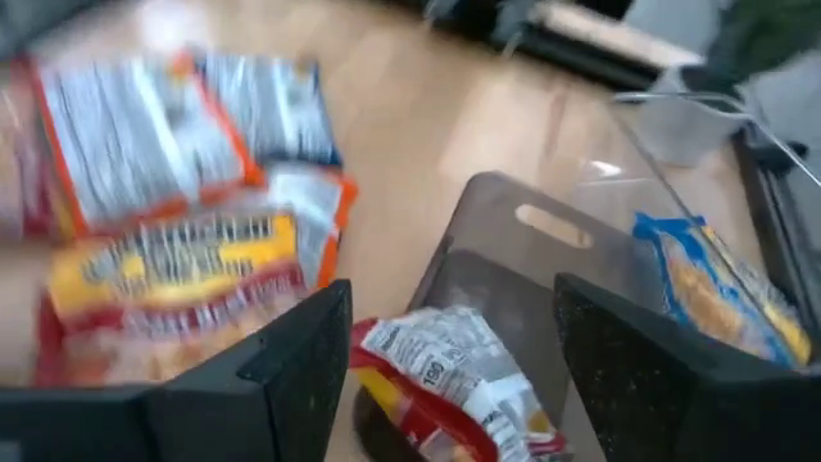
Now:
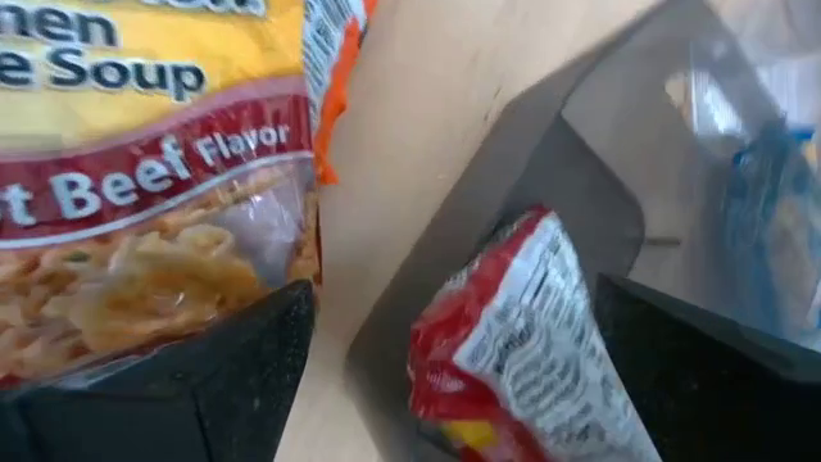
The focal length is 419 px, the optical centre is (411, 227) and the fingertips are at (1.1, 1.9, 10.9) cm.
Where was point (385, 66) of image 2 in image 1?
[357, 254]
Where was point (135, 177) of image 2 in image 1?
[230, 305]
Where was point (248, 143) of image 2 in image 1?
[275, 287]
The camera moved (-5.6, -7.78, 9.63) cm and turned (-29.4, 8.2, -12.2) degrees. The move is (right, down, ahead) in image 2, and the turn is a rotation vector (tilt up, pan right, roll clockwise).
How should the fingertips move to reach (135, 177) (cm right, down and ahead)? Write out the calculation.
In image 1: (230, 305)
Lens distortion: small
Corrected for the turn = (230, 305) rotated by (29.4, -8.2, 12.2) degrees = (148, 27)
Parallax in y = 27 - 177 = -150 px
Pixels from centre = 27 - 227 = -200 px
Depth = (focal length * move down - pixels from centre * move ahead) / parallax = (419 * (-7.78) - (-200) * 9.63) / (-150) = (-3259.82 - (-1926)) / (-150) = -1333.82 / (-150) = 8.9 cm
Right of the camera = (x - centre x) * depth / focal length = (135 - 411) * 8.9 / 419 = -5.9 cm
Down from the camera = (y - centre y) * depth / focal length = (177 - 227) * 8.9 / 419 = -1.1 cm
From the fingertips = (right, down, depth) - fingertips = (-5.9, -1.1, 8.9) - (1.1, 1.9, 10.9) = (-7.0, -3.0, -2.0) cm
Is that point where the fingertips would close? no
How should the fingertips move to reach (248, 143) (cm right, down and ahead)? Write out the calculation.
In image 1: (275, 287)
Lens distortion: small
Corrected for the turn = (275, 287) rotated by (29.4, -8.2, 12.2) degrees = (203, 18)
Parallax in y = 18 - 143 = -125 px
Pixels from centre = 18 - 227 = -209 px
Depth = (focal length * move down - pixels from centre * move ahead) / parallax = (419 * (-7.78) - (-209) * 9.63) / (-125) = (-3259.82 - (-2012.67)) / (-125) = -1247.15 / (-125) = 10.0 cm
Right of the camera = (x - centre x) * depth / focal length = (248 - 411) * 10.0 / 419 = -3.9 cm
Down from the camera = (y - centre y) * depth / focal length = (143 - 227) * 10.0 / 419 = -2.0 cm
From the fingertips = (right, down, depth) - fingertips = (-3.9, -2.0, 10.0) - (1.1, 1.9, 10.9) = (-5.0, -3.9, -0.9) cm
Is that point where the fingertips would close? no
